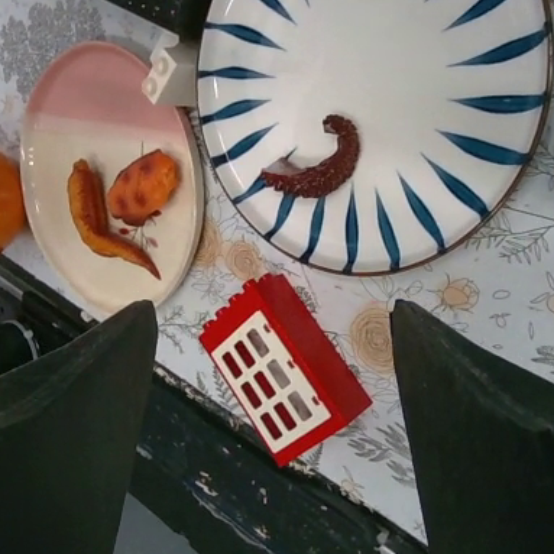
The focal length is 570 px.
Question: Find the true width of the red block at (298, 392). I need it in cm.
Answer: 7 centimeters.

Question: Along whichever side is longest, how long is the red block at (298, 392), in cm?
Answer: 10 centimeters.

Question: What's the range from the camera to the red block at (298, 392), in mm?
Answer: 324 millimeters.

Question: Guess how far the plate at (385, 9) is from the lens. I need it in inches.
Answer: 11 inches.

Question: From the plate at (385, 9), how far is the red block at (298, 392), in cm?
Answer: 21 centimeters.

